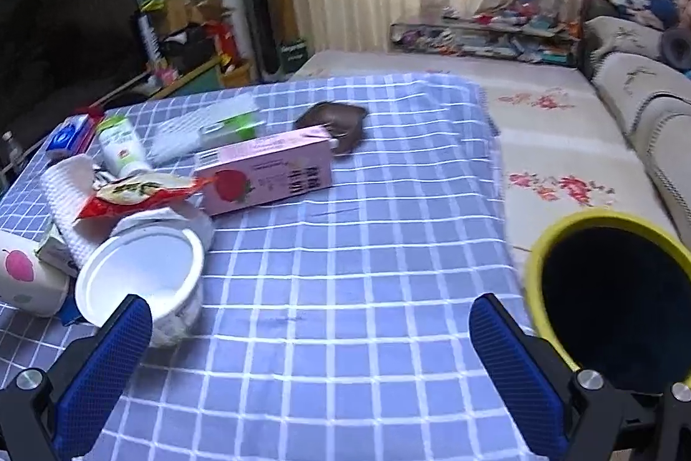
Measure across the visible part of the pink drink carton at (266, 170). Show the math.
Actual span ≈ 5.7 cm
Edges: (259, 138), (273, 200)
Apparent span = √((273 - 259)² + (200 - 138)²) = 64 px
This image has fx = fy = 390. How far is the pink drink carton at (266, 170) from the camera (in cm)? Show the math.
Distance = focal length · actual span / apparent span = 390 · 5.7 / 64 = 34.7 cm
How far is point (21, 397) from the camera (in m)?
0.052
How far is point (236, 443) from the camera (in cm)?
17.8
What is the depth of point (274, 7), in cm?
240.3
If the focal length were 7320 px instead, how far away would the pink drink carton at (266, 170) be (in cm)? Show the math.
Distance = focal length · actual span / apparent span = 7320 · 5.7 / 64 = 651.9 cm
